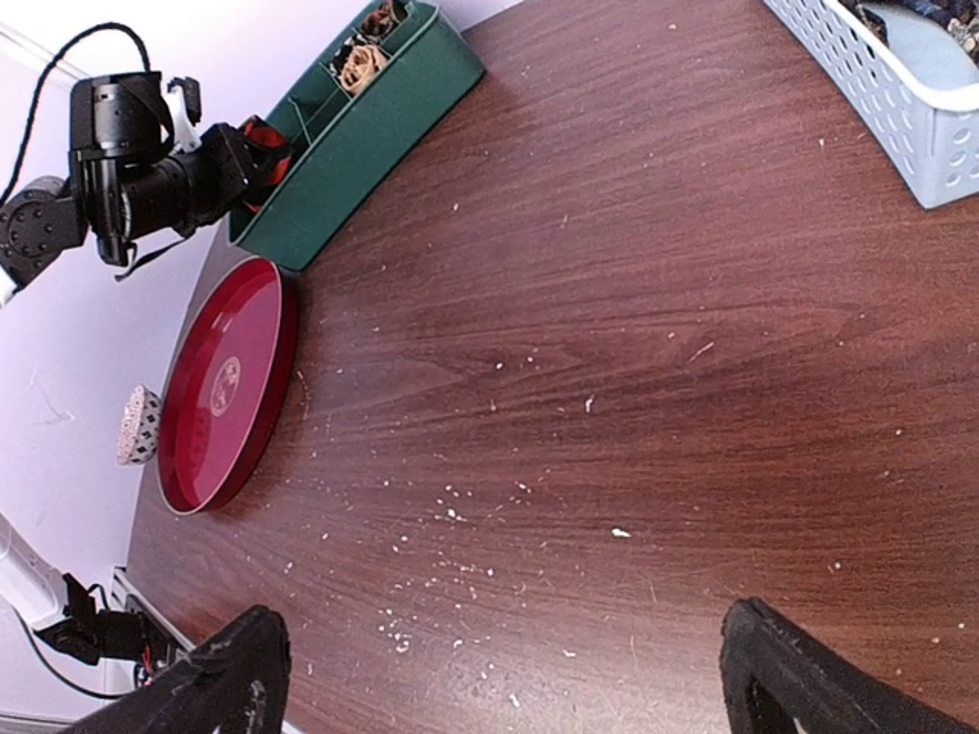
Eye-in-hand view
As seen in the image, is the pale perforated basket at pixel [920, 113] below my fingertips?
no
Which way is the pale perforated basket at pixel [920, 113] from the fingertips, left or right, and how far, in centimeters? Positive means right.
16.3
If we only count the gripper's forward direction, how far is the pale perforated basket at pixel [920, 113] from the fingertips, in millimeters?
102
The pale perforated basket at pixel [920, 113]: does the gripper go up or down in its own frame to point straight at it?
up
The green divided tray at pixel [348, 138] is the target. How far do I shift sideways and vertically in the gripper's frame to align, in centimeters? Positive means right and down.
-13.5, -10.5
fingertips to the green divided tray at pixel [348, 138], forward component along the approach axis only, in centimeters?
40.5
